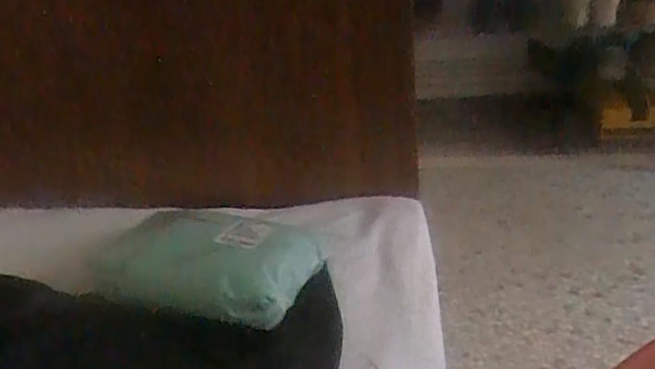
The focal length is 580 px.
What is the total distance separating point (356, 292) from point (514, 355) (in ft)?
2.333

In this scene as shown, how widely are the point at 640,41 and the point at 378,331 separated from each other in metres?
1.263

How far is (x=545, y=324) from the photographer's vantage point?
1223 mm

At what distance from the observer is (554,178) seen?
1.537 metres

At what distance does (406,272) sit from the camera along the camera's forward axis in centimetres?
63.5

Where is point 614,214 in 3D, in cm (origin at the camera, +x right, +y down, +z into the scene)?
(71.8, 7.5, 144.8)

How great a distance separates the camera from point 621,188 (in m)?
1.509

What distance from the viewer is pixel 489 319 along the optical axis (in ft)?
4.139

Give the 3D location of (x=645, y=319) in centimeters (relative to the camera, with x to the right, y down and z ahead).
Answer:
(65.0, 27.6, 118.6)

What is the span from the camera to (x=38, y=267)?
0.726 metres

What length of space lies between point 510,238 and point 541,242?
71 millimetres

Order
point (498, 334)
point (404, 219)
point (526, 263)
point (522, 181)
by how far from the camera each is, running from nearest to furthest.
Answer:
point (404, 219) < point (498, 334) < point (526, 263) < point (522, 181)

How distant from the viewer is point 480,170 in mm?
1552

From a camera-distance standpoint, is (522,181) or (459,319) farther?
(522,181)

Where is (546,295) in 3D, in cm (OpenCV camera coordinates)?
(48.9, 24.7, 129.1)

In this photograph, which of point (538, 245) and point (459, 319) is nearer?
point (459, 319)

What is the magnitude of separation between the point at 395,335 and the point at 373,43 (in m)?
0.278

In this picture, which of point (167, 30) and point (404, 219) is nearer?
point (167, 30)

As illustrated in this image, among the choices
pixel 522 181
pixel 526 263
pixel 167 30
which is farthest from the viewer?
pixel 522 181

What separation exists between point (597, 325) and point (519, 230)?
1.034 feet

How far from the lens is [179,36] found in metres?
0.495

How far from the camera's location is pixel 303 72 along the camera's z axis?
1.714 feet

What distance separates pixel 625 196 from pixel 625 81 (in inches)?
12.01
